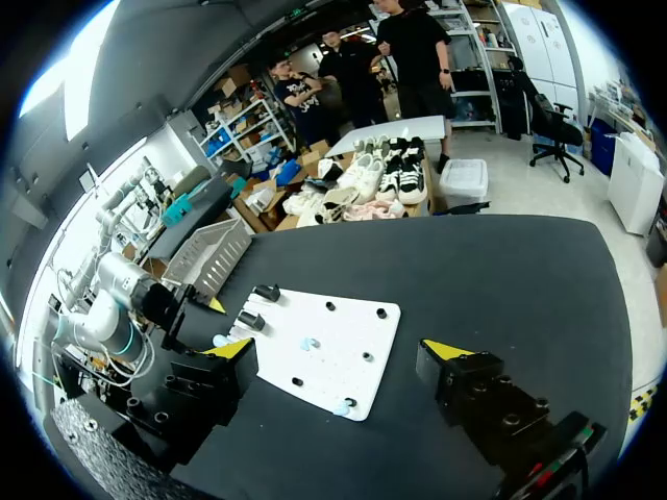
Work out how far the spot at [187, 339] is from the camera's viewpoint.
The camera is 0.44m from the spot at [187, 339].

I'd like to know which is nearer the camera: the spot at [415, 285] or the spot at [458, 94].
The spot at [415, 285], it seems.

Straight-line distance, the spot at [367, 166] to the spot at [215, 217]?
Approximately 1.08m.

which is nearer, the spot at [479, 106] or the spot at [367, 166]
The spot at [367, 166], I think.

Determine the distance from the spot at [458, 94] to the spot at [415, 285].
I'd say 2.84m.

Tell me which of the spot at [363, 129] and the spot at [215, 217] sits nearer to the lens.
Pretty sure it's the spot at [215, 217].

